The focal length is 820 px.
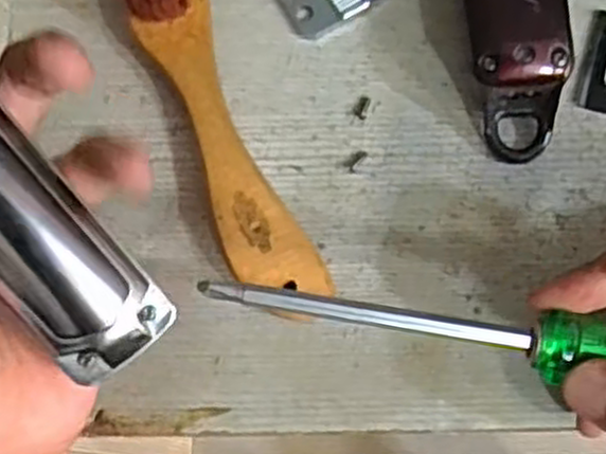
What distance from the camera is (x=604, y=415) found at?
22.0cm

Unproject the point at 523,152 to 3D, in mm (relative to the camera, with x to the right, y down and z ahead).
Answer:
(82, -28, 299)

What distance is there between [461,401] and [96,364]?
12.0 cm

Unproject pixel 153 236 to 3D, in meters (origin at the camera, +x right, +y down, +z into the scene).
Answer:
(-0.054, 0.004, 0.312)

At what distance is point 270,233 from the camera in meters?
0.29

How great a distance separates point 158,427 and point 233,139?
0.11 metres

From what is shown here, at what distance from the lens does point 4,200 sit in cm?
23.6

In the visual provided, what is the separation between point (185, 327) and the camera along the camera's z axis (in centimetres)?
30.1

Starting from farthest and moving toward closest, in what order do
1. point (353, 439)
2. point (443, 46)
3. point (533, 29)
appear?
1. point (353, 439)
2. point (443, 46)
3. point (533, 29)

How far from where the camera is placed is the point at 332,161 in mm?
311

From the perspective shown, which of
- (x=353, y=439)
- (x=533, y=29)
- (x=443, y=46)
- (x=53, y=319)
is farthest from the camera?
(x=353, y=439)

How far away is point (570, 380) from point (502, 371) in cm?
5.0

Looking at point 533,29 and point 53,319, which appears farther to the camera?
point 533,29

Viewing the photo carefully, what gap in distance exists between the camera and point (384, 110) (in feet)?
1.03

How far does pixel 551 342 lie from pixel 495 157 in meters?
0.09

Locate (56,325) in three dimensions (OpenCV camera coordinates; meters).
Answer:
(-0.070, 0.029, 0.246)

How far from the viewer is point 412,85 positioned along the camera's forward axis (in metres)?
0.32

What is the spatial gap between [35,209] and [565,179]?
179mm

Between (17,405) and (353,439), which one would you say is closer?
(17,405)

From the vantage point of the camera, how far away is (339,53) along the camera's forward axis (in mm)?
324

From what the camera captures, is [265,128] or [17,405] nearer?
[17,405]

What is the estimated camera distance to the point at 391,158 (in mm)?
308

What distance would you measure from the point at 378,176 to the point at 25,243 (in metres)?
0.13
